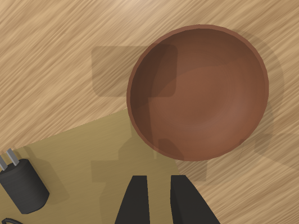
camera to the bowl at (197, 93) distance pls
approx. 9.1 inches
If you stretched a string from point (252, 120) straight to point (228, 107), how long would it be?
approx. 0.9 inches
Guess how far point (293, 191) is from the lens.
approx. 10.8 inches
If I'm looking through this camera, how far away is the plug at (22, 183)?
approx. 9.0 inches
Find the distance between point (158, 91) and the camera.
approx. 9.0 inches
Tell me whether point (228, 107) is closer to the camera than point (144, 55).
no
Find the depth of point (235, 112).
approx. 9.2 inches
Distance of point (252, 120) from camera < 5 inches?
no
